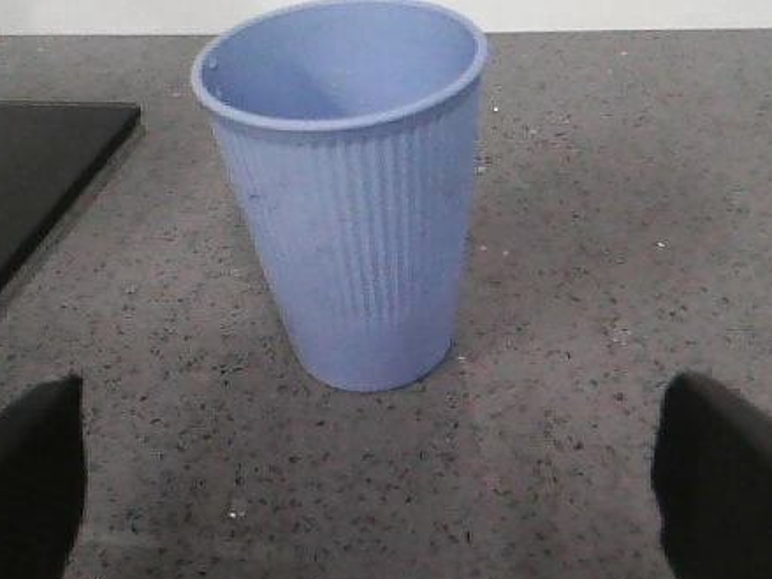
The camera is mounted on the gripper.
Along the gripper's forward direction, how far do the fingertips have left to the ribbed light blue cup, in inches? Around 4.1 inches
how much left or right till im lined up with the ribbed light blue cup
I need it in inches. Left 0.3 inches
